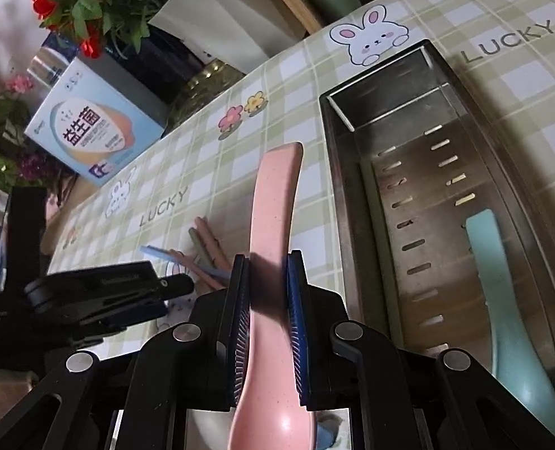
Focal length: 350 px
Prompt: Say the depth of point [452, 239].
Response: Point [452, 239] sits about 17.7 cm away.

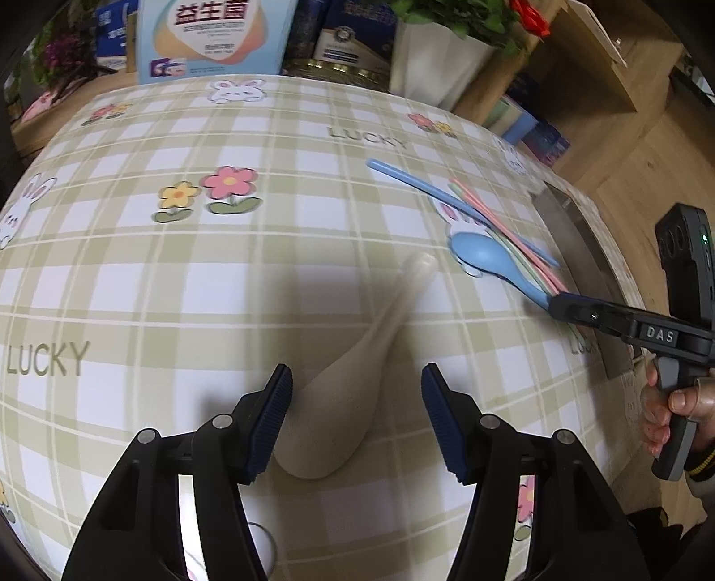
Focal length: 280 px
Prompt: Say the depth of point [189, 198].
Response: Point [189, 198] sits about 15.8 cm away.

